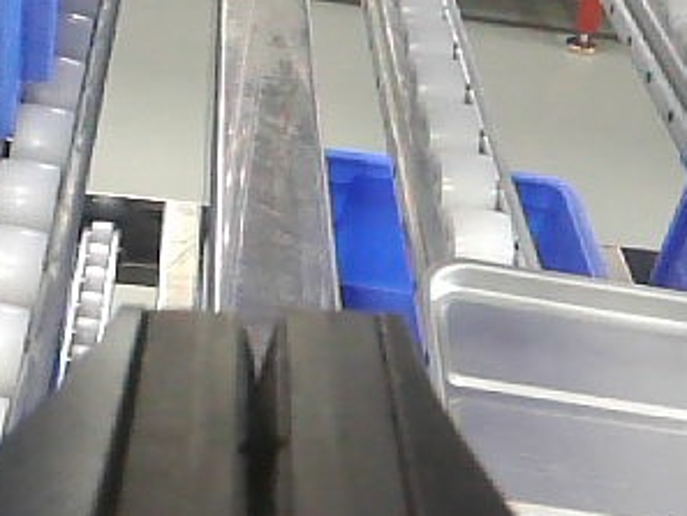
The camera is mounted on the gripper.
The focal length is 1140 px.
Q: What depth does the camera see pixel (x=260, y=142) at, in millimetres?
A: 403
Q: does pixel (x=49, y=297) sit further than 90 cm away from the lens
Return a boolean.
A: false
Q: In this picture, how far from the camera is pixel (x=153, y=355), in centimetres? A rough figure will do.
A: 11
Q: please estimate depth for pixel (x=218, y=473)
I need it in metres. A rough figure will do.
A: 0.09
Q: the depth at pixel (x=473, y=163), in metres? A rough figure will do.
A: 0.47
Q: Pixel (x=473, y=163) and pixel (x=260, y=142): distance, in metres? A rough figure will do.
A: 0.10
